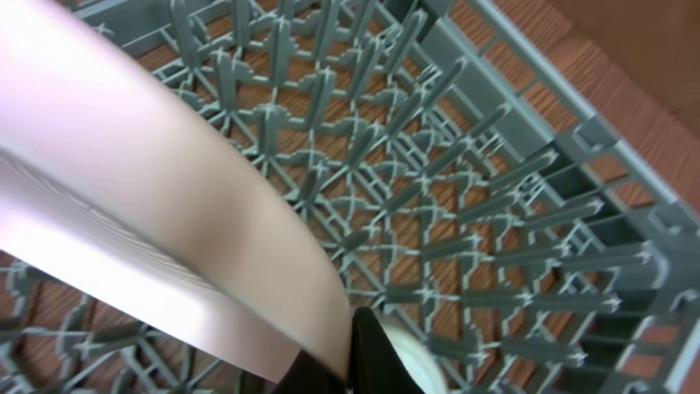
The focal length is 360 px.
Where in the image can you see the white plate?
(164, 219)

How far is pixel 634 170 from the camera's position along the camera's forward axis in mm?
281

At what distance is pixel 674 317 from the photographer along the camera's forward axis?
0.875 feet

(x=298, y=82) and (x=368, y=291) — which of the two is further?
(x=298, y=82)

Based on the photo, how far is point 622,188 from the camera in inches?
11.97

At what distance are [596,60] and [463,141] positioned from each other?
336 mm

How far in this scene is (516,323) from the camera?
0.311 metres

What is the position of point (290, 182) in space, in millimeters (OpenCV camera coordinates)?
(-48, -11, 300)

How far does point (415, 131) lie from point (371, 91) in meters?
0.059

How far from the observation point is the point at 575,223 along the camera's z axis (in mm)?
344

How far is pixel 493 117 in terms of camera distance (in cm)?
29.0

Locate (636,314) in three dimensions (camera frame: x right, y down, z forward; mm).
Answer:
(239, 98, 290)

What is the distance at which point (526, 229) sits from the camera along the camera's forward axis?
333mm

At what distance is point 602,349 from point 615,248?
88 millimetres

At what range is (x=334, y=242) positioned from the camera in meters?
0.294

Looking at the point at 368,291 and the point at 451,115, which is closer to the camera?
the point at 368,291

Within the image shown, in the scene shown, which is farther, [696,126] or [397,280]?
[696,126]

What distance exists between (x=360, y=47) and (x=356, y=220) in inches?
6.97
